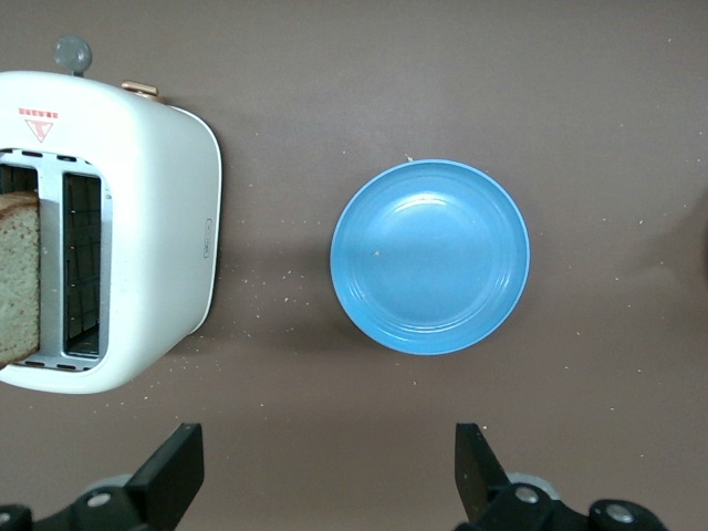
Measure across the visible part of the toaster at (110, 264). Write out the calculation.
Real size ≈ 21.0 cm
Edge pixels: (110, 85), (110, 388)
Apparent size = 388 - 85 = 303 px
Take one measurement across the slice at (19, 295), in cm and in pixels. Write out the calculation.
Real size ≈ 11.2 cm
Edge pixels: (19, 191), (19, 360)
Apparent size = 360 - 191 = 169 px
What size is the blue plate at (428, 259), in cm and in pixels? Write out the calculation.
Real size ≈ 19.7 cm
Edge pixels: (331, 257), (529, 257)
Apparent size = 529 - 331 = 198 px
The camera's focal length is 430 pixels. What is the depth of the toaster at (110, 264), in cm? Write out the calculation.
Depth = focal length × real size / apparent size = 430 × 21.0 / 303 = 29.8 cm
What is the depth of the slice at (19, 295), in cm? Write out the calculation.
Depth = focal length × real size / apparent size = 430 × 11.2 / 169 = 28.5 cm
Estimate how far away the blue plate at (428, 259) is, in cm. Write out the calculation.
Depth = focal length × real size / apparent size = 430 × 19.7 / 198 = 42.8 cm
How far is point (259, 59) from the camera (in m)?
0.412
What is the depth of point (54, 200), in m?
0.283
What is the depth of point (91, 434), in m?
0.491
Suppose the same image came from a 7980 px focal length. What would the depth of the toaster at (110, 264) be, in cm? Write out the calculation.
Depth = focal length × real size / apparent size = 7980 × 21.0 / 303 = 553.1 cm
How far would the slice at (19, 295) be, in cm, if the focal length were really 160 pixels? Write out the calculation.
Depth = focal length × real size / apparent size = 160 × 11.2 / 169 = 10.6 cm
